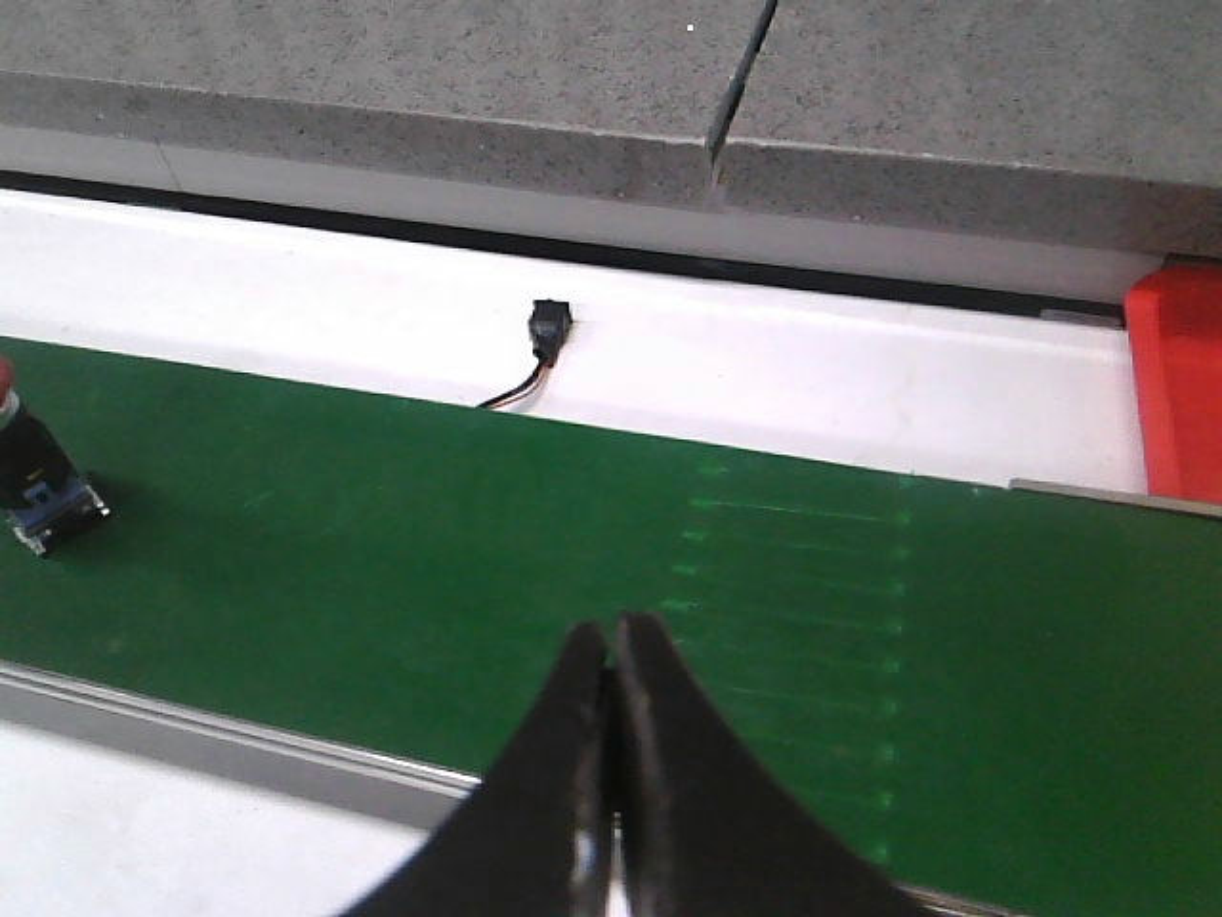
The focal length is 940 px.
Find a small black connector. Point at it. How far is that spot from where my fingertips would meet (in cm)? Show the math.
Where the fingertips would meet: pixel (629, 695), depth ~ 11.7 cm
Small black connector: pixel (548, 319), depth ~ 50.3 cm
Forward = object depth - fingertip depth = 50.3 - 11.7 = 38.6 cm
Right of the fingertips ~ -3.3 cm
Down from the fingertips ~ -9.4 cm
Distance = sqrt(forward**2 + right**2 + down**2) = sqrt(38.6**2 + (-3.3)**2 + (-9.4)**2) = 39.9 cm
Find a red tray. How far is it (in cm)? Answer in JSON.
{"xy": [1173, 310], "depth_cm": 46.2}
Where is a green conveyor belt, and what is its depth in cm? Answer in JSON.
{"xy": [974, 669], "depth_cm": 30.4}
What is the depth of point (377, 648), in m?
0.33
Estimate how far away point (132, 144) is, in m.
0.60
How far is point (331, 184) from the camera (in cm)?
57.5
